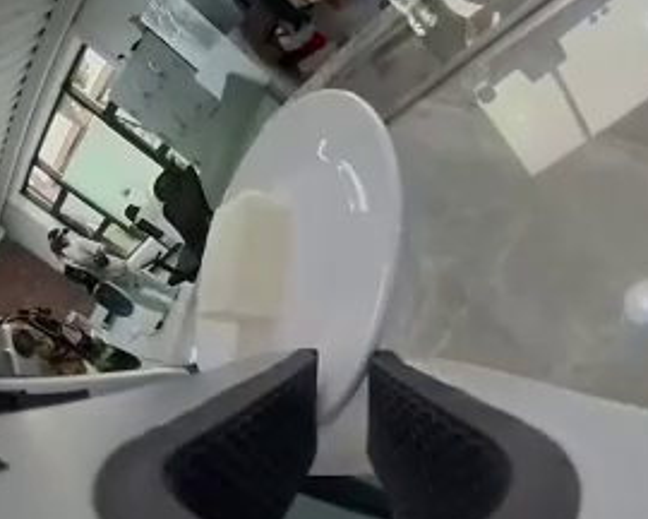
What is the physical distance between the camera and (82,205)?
483.4 centimetres

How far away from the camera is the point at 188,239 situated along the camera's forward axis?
2510mm

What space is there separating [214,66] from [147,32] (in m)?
0.695

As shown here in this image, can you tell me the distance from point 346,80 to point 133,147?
15.152 ft

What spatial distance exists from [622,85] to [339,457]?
0.251 m

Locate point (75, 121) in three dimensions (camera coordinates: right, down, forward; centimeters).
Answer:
(-328.0, -163.6, 396.9)

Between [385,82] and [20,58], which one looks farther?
[20,58]

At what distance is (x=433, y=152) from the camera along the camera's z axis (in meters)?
0.254

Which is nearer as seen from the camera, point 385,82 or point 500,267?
point 500,267

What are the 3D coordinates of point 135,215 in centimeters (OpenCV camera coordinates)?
(-252.2, -51.0, 454.8)

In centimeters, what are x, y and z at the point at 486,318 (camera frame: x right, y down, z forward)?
(7.5, 3.0, 16.4)

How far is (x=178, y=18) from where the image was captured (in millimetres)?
2443

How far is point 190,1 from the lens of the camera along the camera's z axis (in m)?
2.381

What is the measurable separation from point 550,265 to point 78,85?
16.648 ft

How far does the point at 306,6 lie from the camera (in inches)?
91.42

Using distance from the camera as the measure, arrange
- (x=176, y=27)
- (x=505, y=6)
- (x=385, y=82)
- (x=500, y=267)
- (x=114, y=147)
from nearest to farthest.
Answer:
(x=500, y=267)
(x=505, y=6)
(x=385, y=82)
(x=176, y=27)
(x=114, y=147)

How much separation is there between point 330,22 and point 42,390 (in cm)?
310.6

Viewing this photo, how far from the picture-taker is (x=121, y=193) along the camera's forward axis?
4724 millimetres

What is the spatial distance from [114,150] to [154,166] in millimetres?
614

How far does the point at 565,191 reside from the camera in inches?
6.24

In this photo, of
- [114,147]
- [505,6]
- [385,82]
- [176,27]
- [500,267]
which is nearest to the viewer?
[500,267]

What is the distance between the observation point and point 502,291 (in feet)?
0.534

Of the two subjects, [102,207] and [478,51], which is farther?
[102,207]
